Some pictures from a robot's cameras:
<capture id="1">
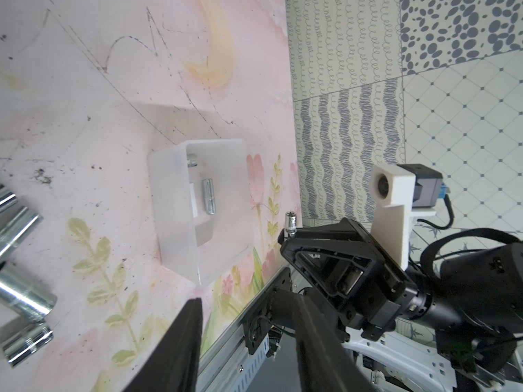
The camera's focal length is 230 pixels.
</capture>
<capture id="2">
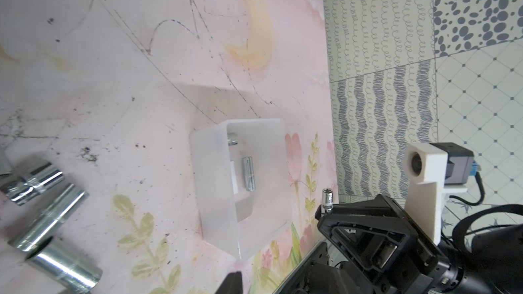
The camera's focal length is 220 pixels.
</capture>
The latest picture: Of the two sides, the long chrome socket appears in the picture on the left.
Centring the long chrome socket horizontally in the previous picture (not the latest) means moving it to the right.
